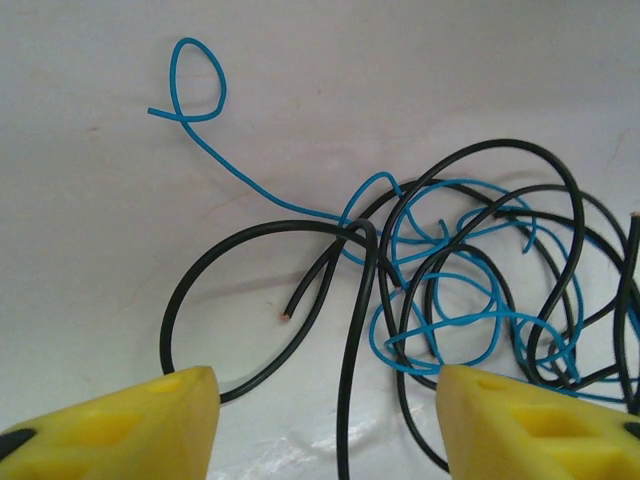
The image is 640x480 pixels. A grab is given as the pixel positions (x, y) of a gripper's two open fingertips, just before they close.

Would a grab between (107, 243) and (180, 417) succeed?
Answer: No

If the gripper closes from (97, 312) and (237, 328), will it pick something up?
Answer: Yes

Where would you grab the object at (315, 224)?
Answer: [[216, 164], [342, 362]]

